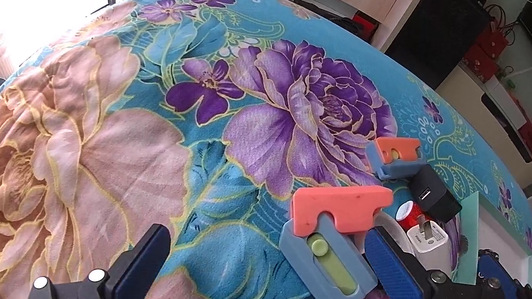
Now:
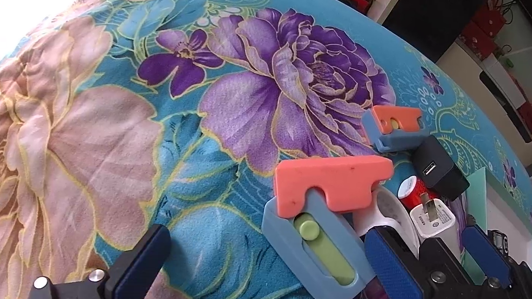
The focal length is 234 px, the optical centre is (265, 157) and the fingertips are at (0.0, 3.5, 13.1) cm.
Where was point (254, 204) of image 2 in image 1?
[272, 224]
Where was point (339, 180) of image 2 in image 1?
[346, 206]
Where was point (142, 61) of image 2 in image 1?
[170, 88]
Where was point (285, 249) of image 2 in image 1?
[298, 263]
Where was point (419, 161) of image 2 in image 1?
[416, 187]
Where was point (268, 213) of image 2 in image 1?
[286, 232]
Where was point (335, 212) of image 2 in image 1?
[342, 233]
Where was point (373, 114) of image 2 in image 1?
[376, 145]
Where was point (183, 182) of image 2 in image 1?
[211, 202]
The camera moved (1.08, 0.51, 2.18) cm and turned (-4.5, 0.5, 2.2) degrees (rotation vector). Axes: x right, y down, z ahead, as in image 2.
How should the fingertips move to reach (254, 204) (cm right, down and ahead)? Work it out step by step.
Same point in image 1: (272, 224)
Lens distortion: small
With the camera's turn undone = (272, 224) rotated by (4.5, -0.5, -2.2) degrees = (272, 204)
Disparity in x = 272 − 254 = 18 px
Pixels from centre = 272 − 265 = 7 px
Depth = (focal length × move right − pixels from centre × move ahead) / disparity = (234 × 1.08 − 7 × 2.18) / 18 = (252.72 − 15.26) / 18 = 237.46 / 18 = 13.2 cm
Right of the camera = (x − centre x) × depth / focal length = (254 − 265) × 13.2 / 234 = -0.6 cm
Down from the camera = (y − centre y) × depth / focal length = (204 − 157) × 13.2 / 234 = 2.7 cm
From the fingertips = (right, down, depth) − fingertips = (-0.6, 2.7, 13.2) − (0.0, 3.5, 13.1) = (-0.6, -0.8, 0.1) cm
Would closing now pinch that exact spot? yes
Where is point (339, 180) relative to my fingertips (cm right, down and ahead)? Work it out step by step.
Same point in image 1: (346, 206)
Lens distortion: small
With the camera's turn undone = (346, 206) rotated by (4.5, -0.5, -2.2) degrees = (344, 184)
Disparity in x = 344 − 339 = 5 px, too small to triangulate
Estimated depth ≈ 11.9 cm
Right of the camera = (x − centre x) × depth / focal length = (339 − 265) × 11.9 / 234 = 3.8 cm
Down from the camera = (y − centre y) × depth / focal length = (180 − 157) × 11.9 / 234 = 1.2 cm
From the fingertips = (right, down, depth) − fingertips = (3.8, 1.2, 11.9) − (0.0, 3.5, 13.1) = (3.8, -2.3, -1.2) cm
Would closing now pinch that exact spot? no
